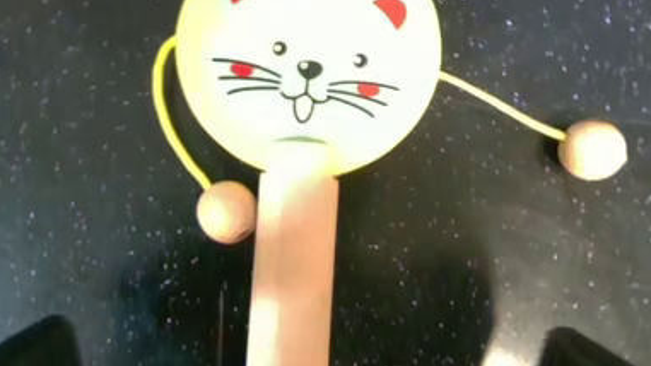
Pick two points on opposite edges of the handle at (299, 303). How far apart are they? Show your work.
Real size: about 1.5 cm
Edge pixels: (251, 300), (331, 305)
Apparent size = sqrt((331 - 251)^2 + (305 - 300)^2) = 80 px
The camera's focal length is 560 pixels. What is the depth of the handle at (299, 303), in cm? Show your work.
Distance from the camera = focal length * real size / apparent size = 560 * 1.5 / 80 = 10.5 cm
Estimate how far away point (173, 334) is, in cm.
11.1
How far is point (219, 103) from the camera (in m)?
0.10
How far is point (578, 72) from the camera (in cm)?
11.5
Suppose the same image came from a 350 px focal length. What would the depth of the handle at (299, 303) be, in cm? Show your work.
Distance from the camera = focal length * real size / apparent size = 350 * 1.5 / 80 = 6.6 cm
